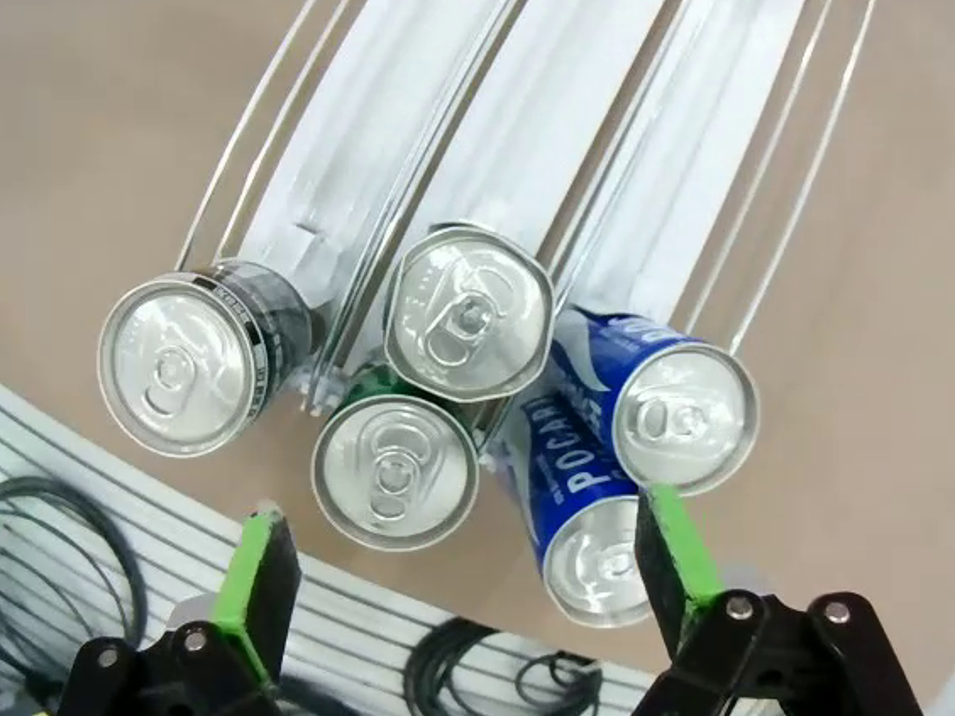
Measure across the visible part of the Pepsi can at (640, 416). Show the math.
Actual size ≈ 4.5 cm
Edges: (621, 463), (675, 332)
Apparent size = √((675 − 621)² + (463 − 332)²) = 142 px
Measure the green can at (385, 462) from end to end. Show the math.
Actual size ≈ 5.1 cm
Edges: (326, 423), (465, 514)
Apparent size = √((465 − 326)² + (514 − 423)²) = 166 px
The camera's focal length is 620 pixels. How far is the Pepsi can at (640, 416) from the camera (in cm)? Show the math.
Distance from the camera = focal length × actual size / apparent size = 620 × 4.5 / 142 = 19.6 cm
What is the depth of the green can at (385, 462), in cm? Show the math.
Distance from the camera = focal length × actual size / apparent size = 620 × 5.1 / 166 = 19.0 cm
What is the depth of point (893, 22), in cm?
32.3
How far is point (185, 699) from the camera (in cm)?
8.1
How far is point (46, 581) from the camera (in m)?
0.438
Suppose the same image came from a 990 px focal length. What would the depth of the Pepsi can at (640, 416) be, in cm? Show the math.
Distance from the camera = focal length × actual size / apparent size = 990 × 4.5 / 142 = 31.4 cm
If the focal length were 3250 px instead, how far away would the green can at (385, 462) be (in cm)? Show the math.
Distance from the camera = focal length × actual size / apparent size = 3250 × 5.1 / 166 = 99.8 cm
